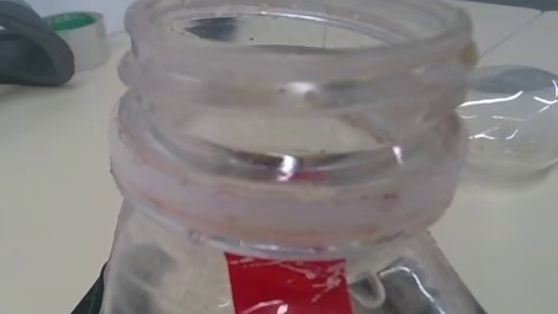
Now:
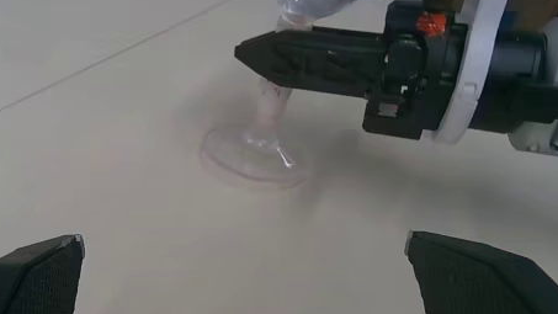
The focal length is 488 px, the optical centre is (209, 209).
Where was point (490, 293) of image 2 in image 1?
on the gripper
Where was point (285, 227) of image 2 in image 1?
out of view
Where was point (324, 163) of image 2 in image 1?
out of view
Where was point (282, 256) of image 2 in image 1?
out of view
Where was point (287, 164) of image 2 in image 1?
out of view
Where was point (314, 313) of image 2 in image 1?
out of view
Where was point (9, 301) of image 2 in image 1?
on the gripper
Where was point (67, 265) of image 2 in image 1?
on the gripper
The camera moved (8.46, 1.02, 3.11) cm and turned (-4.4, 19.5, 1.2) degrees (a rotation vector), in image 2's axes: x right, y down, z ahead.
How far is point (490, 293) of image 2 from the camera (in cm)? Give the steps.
Match in image 1: it moves with the camera, so can't triangulate
Depth by eye ≈ 7.5 cm
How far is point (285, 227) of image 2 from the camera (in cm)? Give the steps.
Match in image 1: out of view, so can't triangulate
Depth by eye ≈ 25.0 cm
